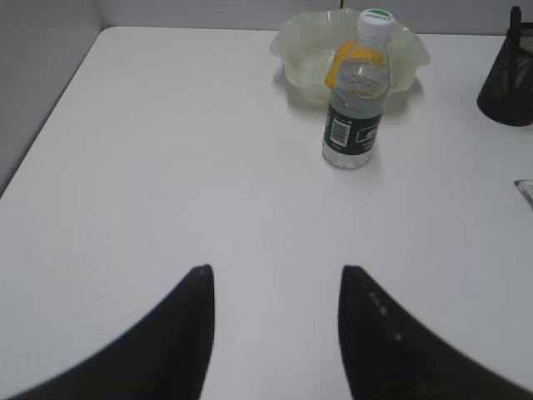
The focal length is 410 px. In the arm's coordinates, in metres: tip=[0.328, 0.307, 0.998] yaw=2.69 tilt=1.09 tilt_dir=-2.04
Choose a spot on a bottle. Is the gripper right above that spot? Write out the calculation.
Bottle: at (356, 108)
Going straight down, the gripper lands: below the image
Offset right in the image ≈ 0.093 m
Offset up in the image ≈ 0.280 m
Image right, in the arm's axes = (cos(yaw), sin(yaw)) = (cos(2.69), sin(2.69)) = (-0.900, 0.436)
Image up, in the arm's axes = (-sin(yaw), cos(yaw)) = (-0.436, -0.900)
Move = offset right × image right + offset up × image up = 0.093 × (-0.900, 0.436) + 0.280 × (-0.436, -0.900) = (-0.206, -0.211) m
Goal = tip + move = (0.328, 0.307) + (-0.206, -0.211) = (0.122, 0.096) m
Distance to move = √((-0.206)² + (-0.211)²) = 0.295 m
Lined up (within 0.02 m)? 0.295 ≥ 0.02, so no
